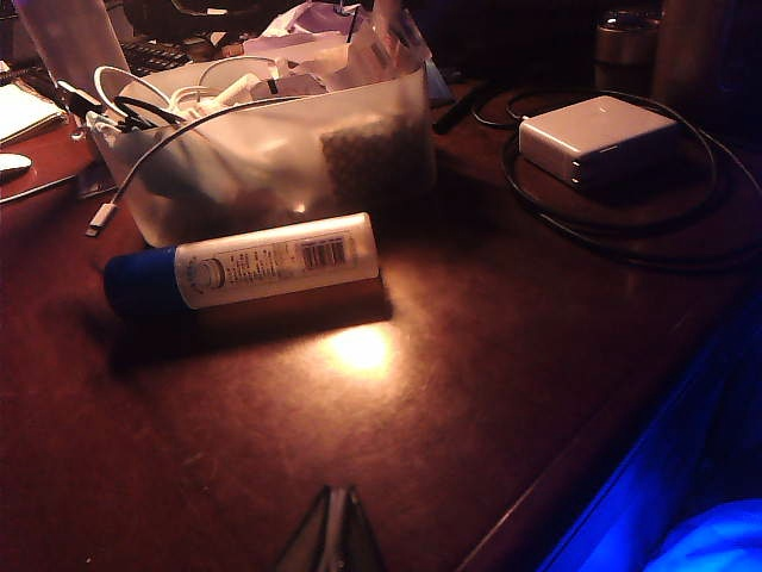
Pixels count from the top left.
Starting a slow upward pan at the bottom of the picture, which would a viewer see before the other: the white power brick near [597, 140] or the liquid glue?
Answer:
the liquid glue
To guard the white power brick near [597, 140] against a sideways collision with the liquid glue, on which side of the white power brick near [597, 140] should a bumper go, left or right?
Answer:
left
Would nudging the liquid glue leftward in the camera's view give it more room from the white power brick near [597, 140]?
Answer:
yes
